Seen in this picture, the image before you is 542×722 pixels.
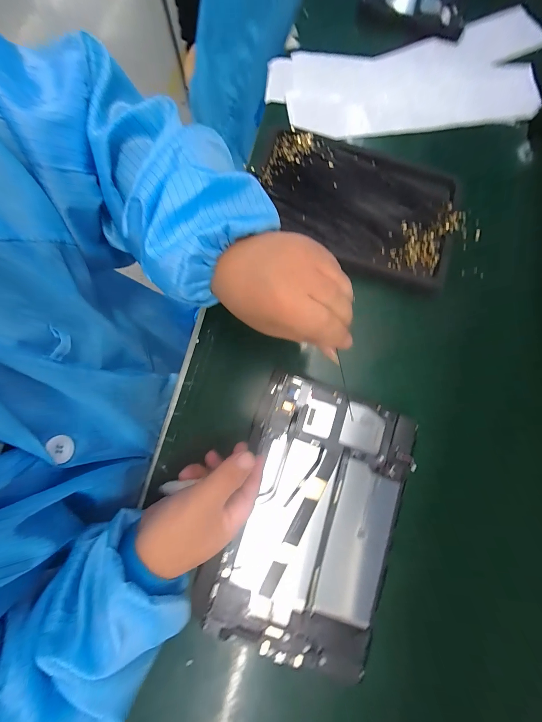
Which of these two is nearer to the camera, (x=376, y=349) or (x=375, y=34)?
(x=375, y=34)

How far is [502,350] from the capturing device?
0.60m

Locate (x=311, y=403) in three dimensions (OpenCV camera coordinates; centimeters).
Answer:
(4.1, 4.3, 28.3)

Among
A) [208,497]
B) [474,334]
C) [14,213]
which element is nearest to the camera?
[14,213]

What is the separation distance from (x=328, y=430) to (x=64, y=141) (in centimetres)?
29.6

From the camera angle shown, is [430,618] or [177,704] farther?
[430,618]

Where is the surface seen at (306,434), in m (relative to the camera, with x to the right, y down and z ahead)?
(0.036, 0.075, 0.281)

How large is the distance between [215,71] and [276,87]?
0.45 meters

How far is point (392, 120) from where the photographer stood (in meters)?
0.45

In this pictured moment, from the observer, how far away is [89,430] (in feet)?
0.72

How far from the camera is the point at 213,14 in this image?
0.57 metres

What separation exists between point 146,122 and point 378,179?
270 millimetres

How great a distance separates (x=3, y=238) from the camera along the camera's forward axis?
0.492ft

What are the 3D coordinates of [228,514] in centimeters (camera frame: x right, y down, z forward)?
(-3.3, 11.9, 21.5)

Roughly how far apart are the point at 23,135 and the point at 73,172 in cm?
2.6

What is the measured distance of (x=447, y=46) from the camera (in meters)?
0.40

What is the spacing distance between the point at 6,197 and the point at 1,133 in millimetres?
36

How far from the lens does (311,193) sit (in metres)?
0.34

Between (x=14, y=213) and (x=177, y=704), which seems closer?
(x=14, y=213)

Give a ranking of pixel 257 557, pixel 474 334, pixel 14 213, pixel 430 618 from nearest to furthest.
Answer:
pixel 14 213, pixel 257 557, pixel 430 618, pixel 474 334

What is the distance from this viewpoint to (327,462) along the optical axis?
27.6 cm

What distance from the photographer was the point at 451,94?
0.44 m

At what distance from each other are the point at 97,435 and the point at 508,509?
2.284 feet
